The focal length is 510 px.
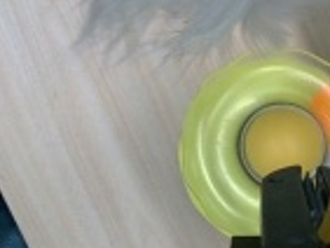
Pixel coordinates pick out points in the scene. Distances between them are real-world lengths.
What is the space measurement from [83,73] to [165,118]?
0.166 feet

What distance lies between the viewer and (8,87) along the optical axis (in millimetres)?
303

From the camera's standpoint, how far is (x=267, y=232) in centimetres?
8.6

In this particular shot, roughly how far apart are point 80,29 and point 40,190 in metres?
0.092

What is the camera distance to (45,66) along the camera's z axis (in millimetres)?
300

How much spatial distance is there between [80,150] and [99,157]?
0.011 metres

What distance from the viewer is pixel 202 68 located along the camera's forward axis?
0.287 meters

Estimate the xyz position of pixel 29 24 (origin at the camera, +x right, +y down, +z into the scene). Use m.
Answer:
(-0.071, -0.053, 0.302)

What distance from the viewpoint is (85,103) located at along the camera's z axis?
0.297m

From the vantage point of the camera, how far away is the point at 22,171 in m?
0.301

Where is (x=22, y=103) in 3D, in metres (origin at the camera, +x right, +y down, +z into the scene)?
(-0.076, -0.010, 0.302)

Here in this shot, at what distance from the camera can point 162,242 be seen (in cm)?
28.9

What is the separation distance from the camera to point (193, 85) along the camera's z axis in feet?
0.944

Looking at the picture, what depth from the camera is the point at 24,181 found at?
30.1 cm

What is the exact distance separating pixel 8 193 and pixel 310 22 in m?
0.193

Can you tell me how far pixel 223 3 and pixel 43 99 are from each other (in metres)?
0.112

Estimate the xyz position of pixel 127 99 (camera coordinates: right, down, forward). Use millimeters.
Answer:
(-19, -13, 293)

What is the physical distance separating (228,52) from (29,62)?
10.9 centimetres
